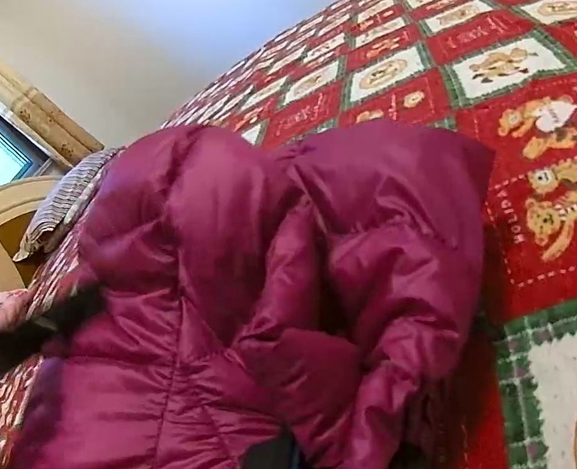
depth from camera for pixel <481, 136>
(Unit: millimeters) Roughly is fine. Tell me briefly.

About 191 mm from the camera.

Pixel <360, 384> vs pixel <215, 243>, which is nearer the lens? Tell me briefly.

That's pixel <360, 384>.

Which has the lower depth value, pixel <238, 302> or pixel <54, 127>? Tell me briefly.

pixel <238, 302>

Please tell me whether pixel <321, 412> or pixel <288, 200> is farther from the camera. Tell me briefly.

It's pixel <288, 200>.

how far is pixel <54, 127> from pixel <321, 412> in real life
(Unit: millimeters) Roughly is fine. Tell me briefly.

That's roughly 2316 mm.

